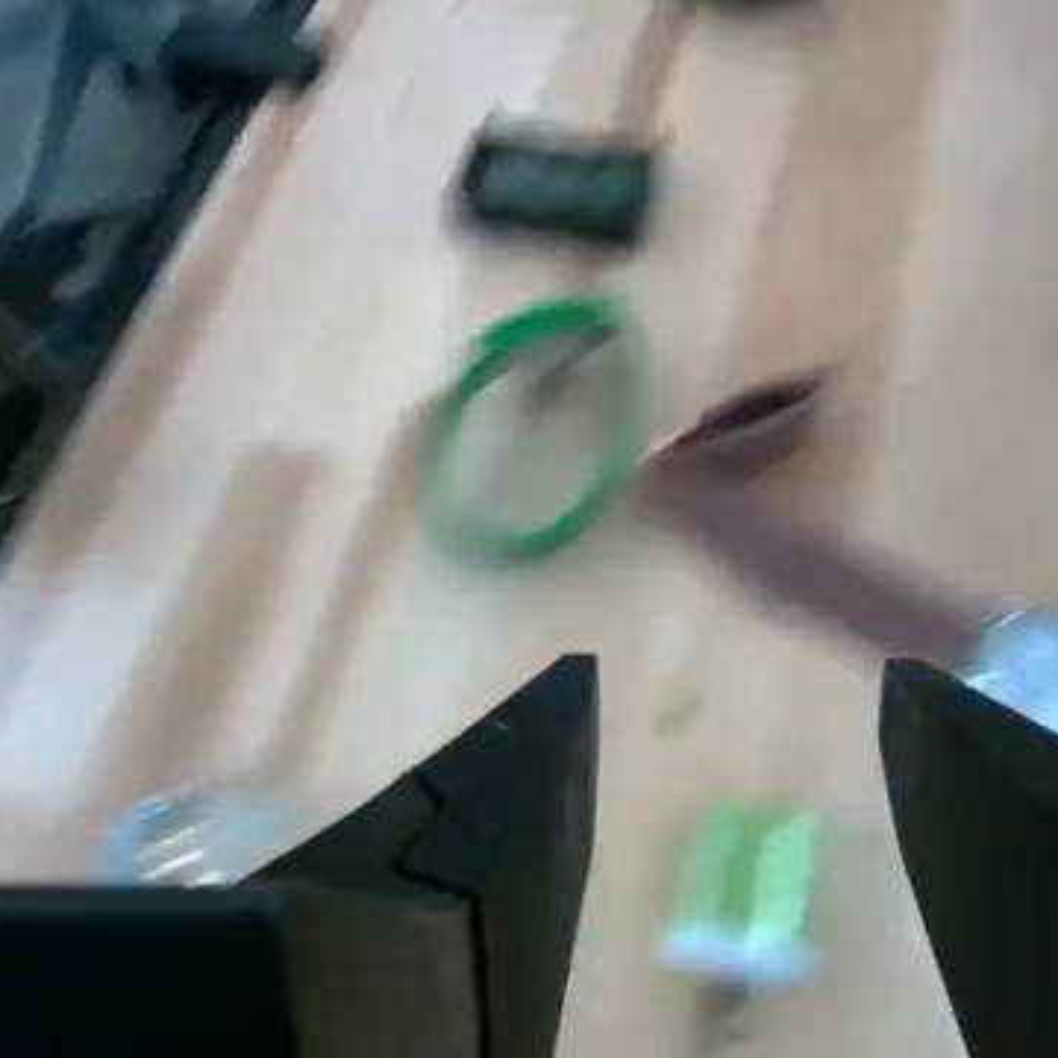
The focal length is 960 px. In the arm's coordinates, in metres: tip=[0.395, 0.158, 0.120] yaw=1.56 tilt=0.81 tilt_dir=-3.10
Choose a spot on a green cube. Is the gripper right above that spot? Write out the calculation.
Green cube: pixel (739, 883)
Spot straight below the gripper: (726, 836)
Offset right in the image ~ 0.002 m
Offset up in the image ~ -0.009 m
Image right, in the arm's axes = (cos(yaw), sin(yaw)) = (cos(1.56), sin(1.56)) = (0.011, 1.000)
Image up, in the arm's axes = (-sin(yaw), cos(yaw)) = (-1.000, 0.011)
Move = offset right * image right + offset up * image up = 0.002 * (0.011, 1.000) + (-0.009) * (-1.000, 0.011) = (0.009, 0.002) m
New position = tip + move = (0.395, 0.158) + (0.009, 0.002) = (0.404, 0.160) m
Length of the move = sqrt(0.009**2 + 0.002**2) = 0.009 m
Lined up (within 0.02 m)? 0.009 < 0.02, so yes
